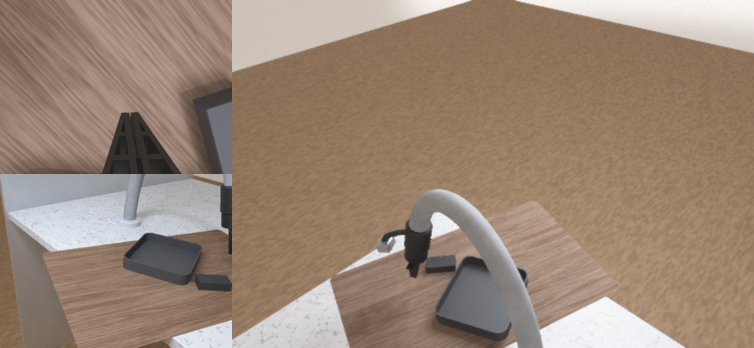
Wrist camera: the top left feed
Compare the point at (x=111, y=18) with the point at (x=185, y=167): which one is closer to the camera? Return JSON.
Answer:
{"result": "point at (x=111, y=18)"}
Depth to the point at (x=18, y=31), please. I need it in centimeters. Return JSON.
Answer:
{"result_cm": 15.1}
Length of the straight line joining the point at (x=73, y=127) and the point at (x=89, y=72), in centimeters? Return JSON.
Answer:
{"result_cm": 5.2}
